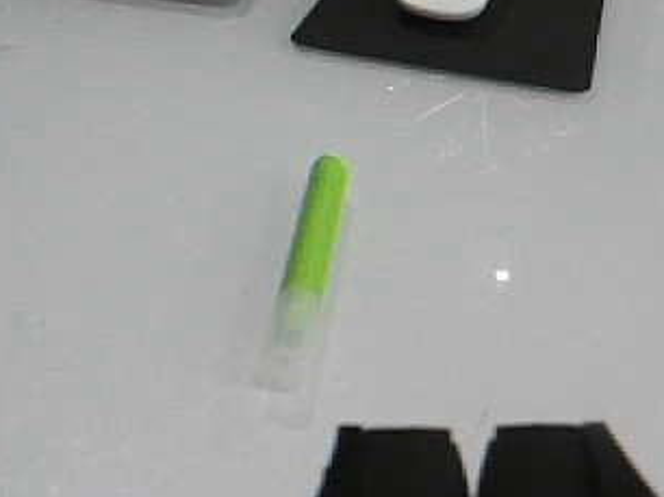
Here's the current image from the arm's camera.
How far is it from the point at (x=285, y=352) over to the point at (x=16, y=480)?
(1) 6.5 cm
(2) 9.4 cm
(2)
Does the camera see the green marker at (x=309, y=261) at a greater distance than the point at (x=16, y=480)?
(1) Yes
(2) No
(1)
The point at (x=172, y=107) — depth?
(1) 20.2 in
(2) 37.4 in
(1)
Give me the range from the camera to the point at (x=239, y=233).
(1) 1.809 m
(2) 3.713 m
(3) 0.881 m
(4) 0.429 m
(4)
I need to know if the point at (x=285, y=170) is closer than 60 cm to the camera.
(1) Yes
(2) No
(1)
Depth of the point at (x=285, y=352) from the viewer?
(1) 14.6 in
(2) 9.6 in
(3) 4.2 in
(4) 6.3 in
(1)
